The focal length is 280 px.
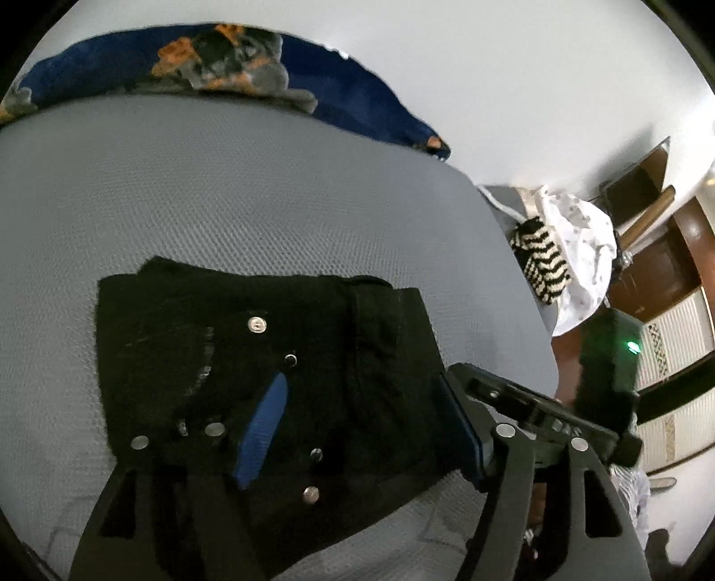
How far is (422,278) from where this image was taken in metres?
0.344

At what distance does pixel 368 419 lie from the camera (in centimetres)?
20.0

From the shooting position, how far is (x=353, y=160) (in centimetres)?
39.0

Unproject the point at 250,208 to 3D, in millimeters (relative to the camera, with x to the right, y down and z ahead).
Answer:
(-108, -95, 253)

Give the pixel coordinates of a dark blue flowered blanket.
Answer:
(224, 76)

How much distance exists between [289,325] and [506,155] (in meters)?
0.882

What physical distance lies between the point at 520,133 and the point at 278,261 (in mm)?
829

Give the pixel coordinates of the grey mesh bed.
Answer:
[224,192]

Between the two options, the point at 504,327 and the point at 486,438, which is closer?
the point at 486,438

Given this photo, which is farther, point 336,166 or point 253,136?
point 336,166

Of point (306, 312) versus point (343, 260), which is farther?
point (343, 260)

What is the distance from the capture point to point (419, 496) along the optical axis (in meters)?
0.208

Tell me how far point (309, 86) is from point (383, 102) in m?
0.162

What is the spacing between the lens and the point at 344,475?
6.88 inches

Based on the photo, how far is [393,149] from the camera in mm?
486

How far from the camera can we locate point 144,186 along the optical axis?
19.5 centimetres

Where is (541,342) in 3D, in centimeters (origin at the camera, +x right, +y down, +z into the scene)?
(38.8, 8.4, 48.3)

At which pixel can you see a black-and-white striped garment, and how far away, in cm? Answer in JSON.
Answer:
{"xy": [543, 264], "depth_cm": 70.6}

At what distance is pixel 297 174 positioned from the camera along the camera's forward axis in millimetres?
310

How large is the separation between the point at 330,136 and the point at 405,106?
0.832 ft
